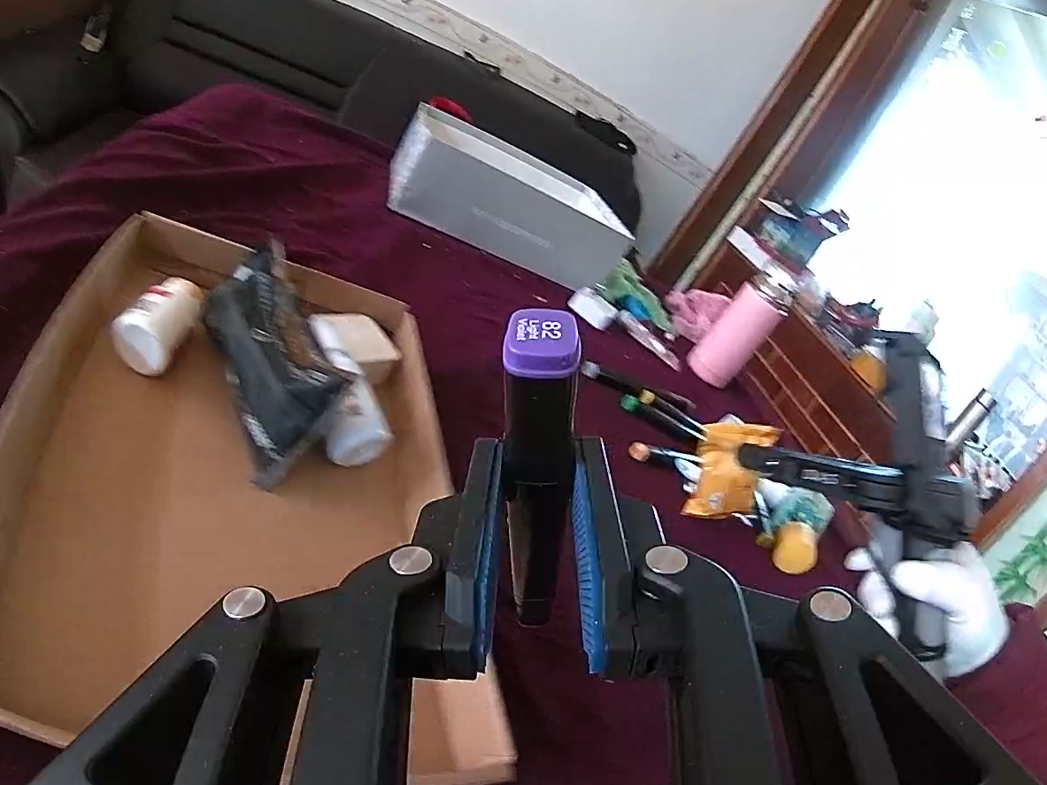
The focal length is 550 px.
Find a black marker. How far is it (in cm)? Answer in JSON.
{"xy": [541, 429], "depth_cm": 10.3}
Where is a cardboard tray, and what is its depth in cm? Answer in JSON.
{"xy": [114, 518], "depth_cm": 16.5}
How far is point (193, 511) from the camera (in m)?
0.194
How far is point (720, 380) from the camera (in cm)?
70.8
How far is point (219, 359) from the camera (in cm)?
26.8
